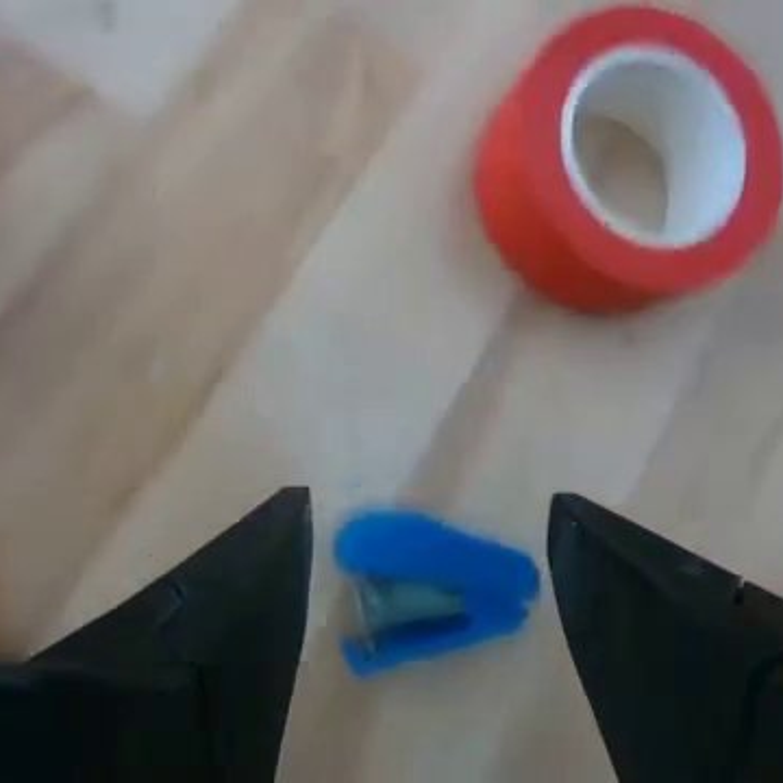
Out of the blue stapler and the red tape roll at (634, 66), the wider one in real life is the red tape roll.
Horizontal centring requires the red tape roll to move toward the left.
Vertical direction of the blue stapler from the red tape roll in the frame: down
